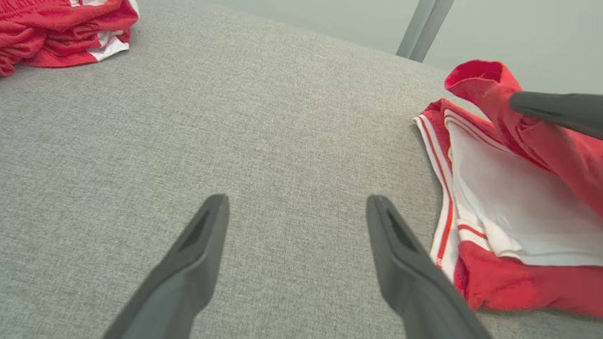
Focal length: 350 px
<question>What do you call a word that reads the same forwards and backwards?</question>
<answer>A palindrome</answer>
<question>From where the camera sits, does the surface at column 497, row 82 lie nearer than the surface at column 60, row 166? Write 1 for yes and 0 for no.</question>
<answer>0</answer>
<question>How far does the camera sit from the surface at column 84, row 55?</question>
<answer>273 millimeters</answer>
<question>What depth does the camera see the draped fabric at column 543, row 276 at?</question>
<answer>210 millimeters</answer>
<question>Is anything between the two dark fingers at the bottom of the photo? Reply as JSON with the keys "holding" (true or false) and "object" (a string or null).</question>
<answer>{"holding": false, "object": null}</answer>
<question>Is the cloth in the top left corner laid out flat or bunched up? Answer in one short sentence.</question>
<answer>It is bunched up in a crumpled pile.</answer>
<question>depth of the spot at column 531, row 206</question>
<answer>237 millimeters</answer>
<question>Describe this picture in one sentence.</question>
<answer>Two open dark gripper fingers are seen over a grey textured surface, with red and white cloth in the top left corner and more on the right, where a dark, rod-like part overlaps it.</answer>
